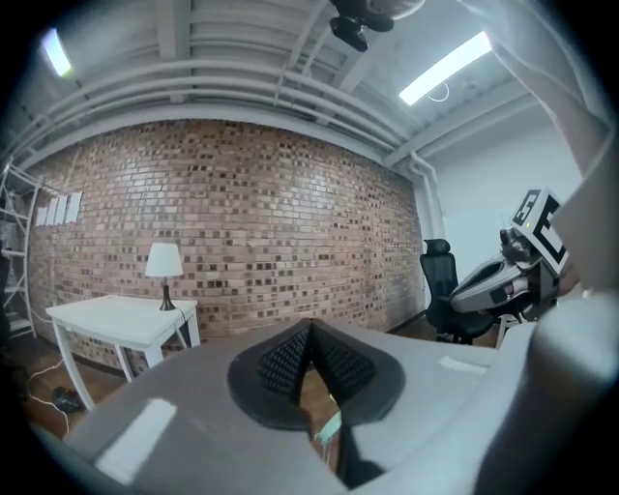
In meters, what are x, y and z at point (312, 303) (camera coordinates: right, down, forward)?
(0.040, 0.486, 1.194)

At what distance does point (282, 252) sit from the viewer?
1.145 meters

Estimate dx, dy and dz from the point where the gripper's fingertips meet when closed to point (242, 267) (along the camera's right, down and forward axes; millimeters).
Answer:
(-488, 102, 898)

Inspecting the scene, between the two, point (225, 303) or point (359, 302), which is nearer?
point (225, 303)

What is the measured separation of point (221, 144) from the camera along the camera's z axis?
1.021m

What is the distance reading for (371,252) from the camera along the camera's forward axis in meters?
1.542

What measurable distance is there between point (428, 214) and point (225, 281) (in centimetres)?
290.1

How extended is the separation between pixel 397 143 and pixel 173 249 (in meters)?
2.611

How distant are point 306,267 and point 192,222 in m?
0.944

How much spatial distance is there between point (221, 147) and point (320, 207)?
1050 millimetres

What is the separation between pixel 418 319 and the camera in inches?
71.36

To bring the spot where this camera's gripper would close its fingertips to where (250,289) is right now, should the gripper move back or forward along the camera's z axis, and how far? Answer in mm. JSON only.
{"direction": "forward", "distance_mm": 900}

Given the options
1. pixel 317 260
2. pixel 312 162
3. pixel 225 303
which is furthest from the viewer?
pixel 312 162

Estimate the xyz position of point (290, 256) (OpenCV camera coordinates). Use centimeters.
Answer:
(-14.1, 8.5, 116.8)

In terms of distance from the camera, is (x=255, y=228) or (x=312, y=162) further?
(x=312, y=162)

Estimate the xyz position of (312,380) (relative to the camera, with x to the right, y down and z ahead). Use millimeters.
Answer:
(40, 1119, 958)

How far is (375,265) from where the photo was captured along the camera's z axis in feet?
5.079

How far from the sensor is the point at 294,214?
1224 mm

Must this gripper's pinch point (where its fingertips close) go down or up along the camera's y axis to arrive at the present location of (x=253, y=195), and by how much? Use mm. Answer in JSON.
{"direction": "up", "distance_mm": 459}

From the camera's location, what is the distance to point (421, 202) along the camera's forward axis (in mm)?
2096

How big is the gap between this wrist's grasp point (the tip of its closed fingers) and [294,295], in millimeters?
1093

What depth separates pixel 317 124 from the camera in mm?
1481

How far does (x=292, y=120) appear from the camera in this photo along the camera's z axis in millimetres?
1341

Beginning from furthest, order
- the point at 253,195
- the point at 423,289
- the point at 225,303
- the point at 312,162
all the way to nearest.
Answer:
the point at 423,289
the point at 312,162
the point at 253,195
the point at 225,303

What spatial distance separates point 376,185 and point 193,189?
6.568ft

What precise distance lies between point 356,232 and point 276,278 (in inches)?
36.79

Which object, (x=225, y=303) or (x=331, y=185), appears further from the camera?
(x=331, y=185)
